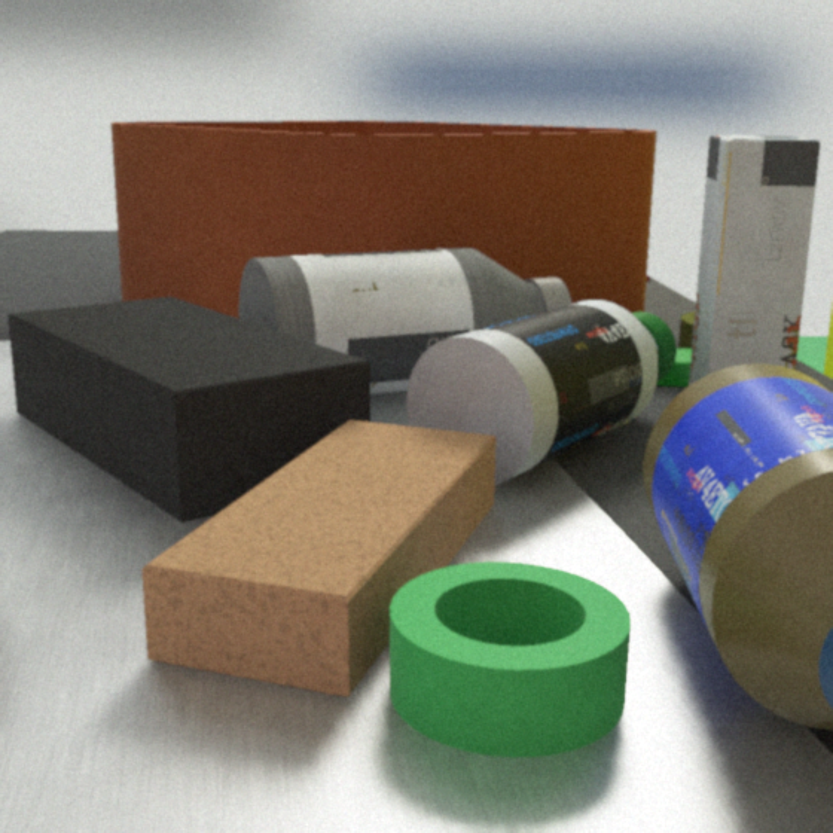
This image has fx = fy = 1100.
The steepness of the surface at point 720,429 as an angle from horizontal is 41°.
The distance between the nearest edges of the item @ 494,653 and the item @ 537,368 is 9.1 centimeters.
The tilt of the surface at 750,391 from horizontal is 17°.
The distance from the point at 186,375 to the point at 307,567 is 11.4 centimeters.
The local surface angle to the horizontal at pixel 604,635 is 0°.
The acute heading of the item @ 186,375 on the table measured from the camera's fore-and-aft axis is 38°.
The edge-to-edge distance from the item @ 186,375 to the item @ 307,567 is 0.4 centimeters.
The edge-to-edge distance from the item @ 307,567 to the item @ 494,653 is 0.5 centimeters.
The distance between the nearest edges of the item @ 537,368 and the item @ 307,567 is 1.0 centimeters.
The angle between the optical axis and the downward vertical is 74°.
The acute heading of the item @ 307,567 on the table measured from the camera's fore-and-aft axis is 18°.
